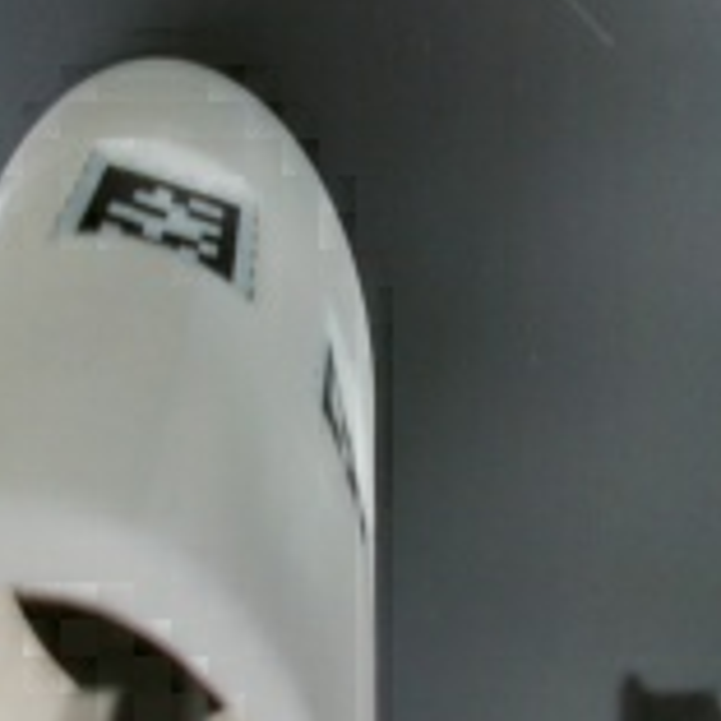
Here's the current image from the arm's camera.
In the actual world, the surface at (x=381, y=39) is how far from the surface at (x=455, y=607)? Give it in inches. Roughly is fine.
3
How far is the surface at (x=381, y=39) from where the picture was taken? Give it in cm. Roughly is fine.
15
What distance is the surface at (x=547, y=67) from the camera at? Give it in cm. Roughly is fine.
16
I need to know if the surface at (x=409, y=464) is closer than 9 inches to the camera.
yes
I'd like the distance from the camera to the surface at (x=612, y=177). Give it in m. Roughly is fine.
0.16
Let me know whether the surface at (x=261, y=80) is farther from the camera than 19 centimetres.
no
